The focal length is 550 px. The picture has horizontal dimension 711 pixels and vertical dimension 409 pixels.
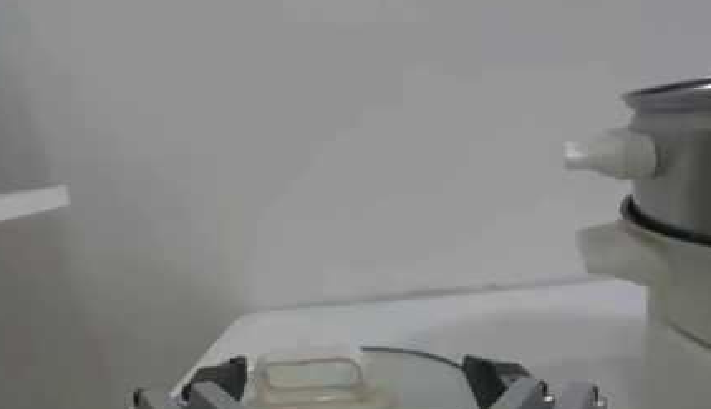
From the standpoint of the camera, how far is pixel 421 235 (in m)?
0.67

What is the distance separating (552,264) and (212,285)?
0.43 m

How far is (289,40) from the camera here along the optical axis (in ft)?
2.14

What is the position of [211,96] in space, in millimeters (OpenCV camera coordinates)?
(-179, -132, 675)

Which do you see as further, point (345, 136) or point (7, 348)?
point (7, 348)

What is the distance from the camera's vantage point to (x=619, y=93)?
2.022 feet

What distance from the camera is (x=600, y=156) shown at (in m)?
0.30

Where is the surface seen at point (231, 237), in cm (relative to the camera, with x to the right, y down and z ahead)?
(-16.3, 4.4, 70.4)

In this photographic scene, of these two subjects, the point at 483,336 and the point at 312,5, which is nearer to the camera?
the point at 483,336

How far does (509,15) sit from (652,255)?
1.315ft

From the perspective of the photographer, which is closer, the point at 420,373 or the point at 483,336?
the point at 420,373

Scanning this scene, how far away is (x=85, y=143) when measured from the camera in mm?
707

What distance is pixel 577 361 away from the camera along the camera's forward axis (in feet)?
1.54

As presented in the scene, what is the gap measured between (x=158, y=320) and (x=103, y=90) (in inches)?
12.44

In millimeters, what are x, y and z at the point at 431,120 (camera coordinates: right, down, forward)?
(88, -97, 647)

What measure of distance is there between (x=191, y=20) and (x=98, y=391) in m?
0.55

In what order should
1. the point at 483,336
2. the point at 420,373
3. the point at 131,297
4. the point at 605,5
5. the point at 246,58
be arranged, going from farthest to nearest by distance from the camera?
1. the point at 131,297
2. the point at 246,58
3. the point at 605,5
4. the point at 483,336
5. the point at 420,373

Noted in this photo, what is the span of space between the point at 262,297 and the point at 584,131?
1.439 ft

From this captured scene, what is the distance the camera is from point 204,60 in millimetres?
669

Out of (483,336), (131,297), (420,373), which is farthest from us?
(131,297)

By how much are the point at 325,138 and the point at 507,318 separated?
295mm

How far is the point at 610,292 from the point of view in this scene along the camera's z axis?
61.3 centimetres

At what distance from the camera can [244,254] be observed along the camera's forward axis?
2.315 feet
